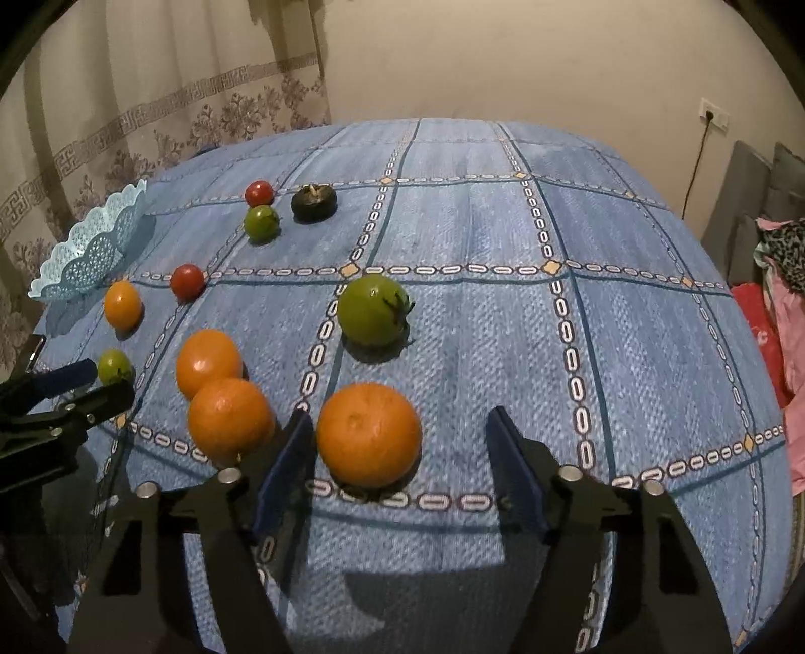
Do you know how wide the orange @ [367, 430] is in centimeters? Best guess: 3.6 cm.
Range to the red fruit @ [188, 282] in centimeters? Roughly 18.0 cm from the viewpoint.
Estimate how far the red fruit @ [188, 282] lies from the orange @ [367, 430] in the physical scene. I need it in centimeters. Around 17.5 cm.
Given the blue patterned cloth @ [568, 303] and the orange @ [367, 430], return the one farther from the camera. The blue patterned cloth, I'd say.
